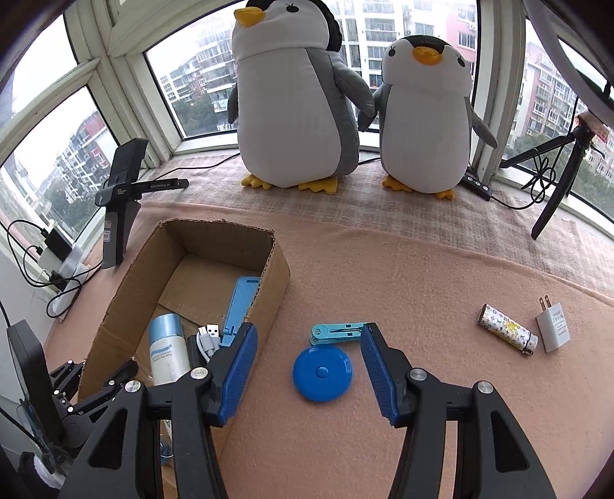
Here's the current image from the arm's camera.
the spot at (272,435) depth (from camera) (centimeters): 17
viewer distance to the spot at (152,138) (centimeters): 43
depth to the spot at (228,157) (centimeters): 43
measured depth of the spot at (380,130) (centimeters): 26
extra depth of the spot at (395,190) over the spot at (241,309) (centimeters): 8
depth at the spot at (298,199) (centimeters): 32
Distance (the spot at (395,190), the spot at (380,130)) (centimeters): 9
